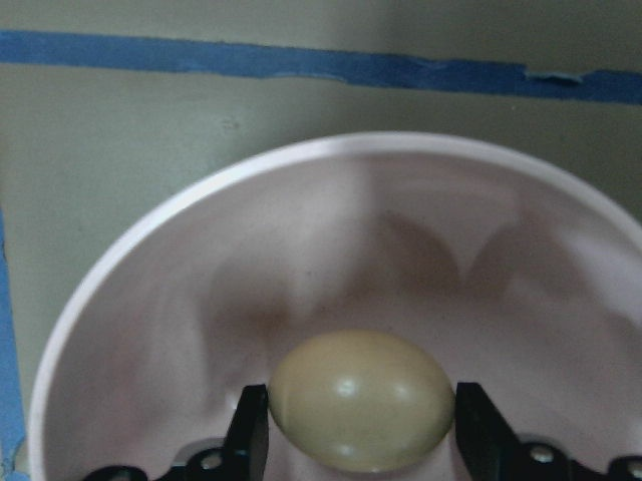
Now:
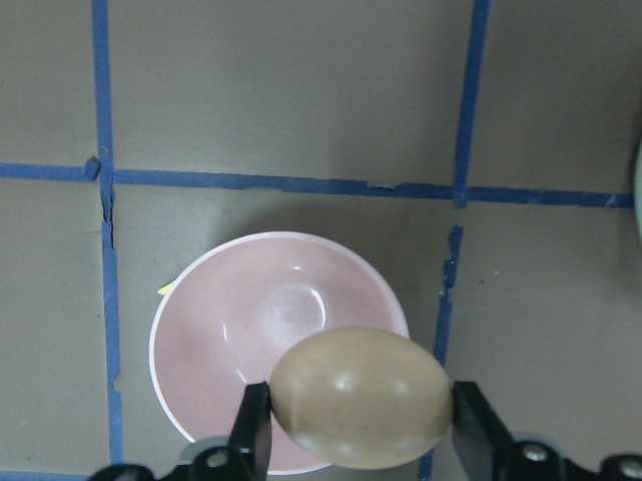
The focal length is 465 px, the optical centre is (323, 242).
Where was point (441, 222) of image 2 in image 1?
out of view
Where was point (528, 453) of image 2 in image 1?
on the gripper
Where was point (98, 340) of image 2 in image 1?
out of view
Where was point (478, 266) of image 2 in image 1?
out of view
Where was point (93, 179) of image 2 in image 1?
out of view
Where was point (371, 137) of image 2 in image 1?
out of view
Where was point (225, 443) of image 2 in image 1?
on the gripper
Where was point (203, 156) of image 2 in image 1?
[177, 1]
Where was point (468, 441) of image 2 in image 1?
on the gripper
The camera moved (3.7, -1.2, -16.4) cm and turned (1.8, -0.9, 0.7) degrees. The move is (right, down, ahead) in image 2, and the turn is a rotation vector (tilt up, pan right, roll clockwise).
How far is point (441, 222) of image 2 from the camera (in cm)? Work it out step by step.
In image 1: out of view, so can't triangulate
Estimated depth ≈ 31.9 cm
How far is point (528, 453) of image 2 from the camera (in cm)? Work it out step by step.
In image 1: it moves with the camera, so can't triangulate
Estimated depth ≈ 10.9 cm
